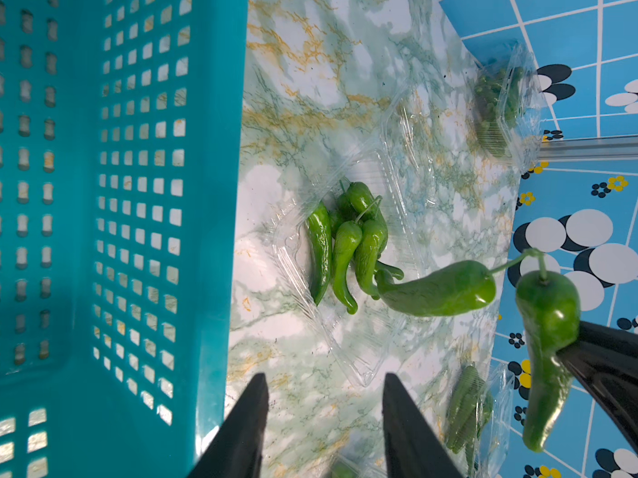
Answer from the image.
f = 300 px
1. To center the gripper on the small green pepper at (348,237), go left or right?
Right for the small green pepper at (348,237).
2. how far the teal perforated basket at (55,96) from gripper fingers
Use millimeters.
I'd put it at 185mm.
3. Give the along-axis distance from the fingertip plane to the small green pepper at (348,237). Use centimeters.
17.0cm ahead.
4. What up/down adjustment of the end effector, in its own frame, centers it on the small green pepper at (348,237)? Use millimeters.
Shift 46mm down.
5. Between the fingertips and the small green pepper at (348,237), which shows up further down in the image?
In the image, the fingertips appear further down.
